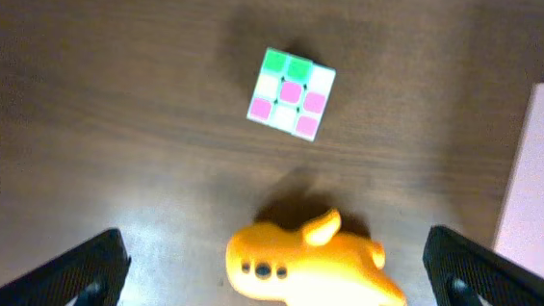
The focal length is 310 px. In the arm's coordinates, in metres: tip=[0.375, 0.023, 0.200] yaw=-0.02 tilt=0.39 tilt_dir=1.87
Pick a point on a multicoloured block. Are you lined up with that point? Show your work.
Multicoloured block: at (294, 81)
Going straight down, the gripper lands at: (306, 149)
Offset right in the image ≈ -0.007 m
Offset up in the image ≈ 0.061 m
Image right, in the arm's axes = (cos(yaw), sin(yaw)) = (cos(-0.02), sin(-0.02)) = (1.000, -0.020)
Image up, in the arm's axes = (-sin(yaw), cos(yaw)) = (0.020, 1.000)
Move = offset right × image right + offset up × image up = -0.007 × (1.000, -0.020) + 0.061 × (0.020, 1.000) = (-0.006, 0.061) m
Goal = tip + move = (0.375, 0.023) + (-0.006, 0.061) = (0.369, 0.084) m
Length of the move = √((-0.006)² + 0.061²) = 0.061 m
Lined up (within 0.02 m)? 0.061 ≥ 0.02, so no
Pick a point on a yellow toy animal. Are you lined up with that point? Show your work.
Yellow toy animal: at (311, 267)
Going straight down, the gripper lands at: (306, 149)
Offset right in the image ≈ 0.009 m
Offset up in the image ≈ -0.088 m
Image right, in the arm's axes = (cos(yaw), sin(yaw)) = (cos(-0.02), sin(-0.02)) = (1.000, -0.020)
Image up, in the arm's axes = (-sin(yaw), cos(yaw)) = (0.020, 1.000)
Move = offset right × image right + offset up × image up = 0.009 × (1.000, -0.020) + (-0.088) × (0.020, 1.000) = (0.007, -0.088) m
Goal = tip + move = (0.375, 0.023) + (0.007, -0.088) = (0.382, -0.065) m
Length of the move = √(0.007² + (-0.088)²) = 0.088 m
Lined up (within 0.02 m)? 0.088 ≥ 0.02, so no
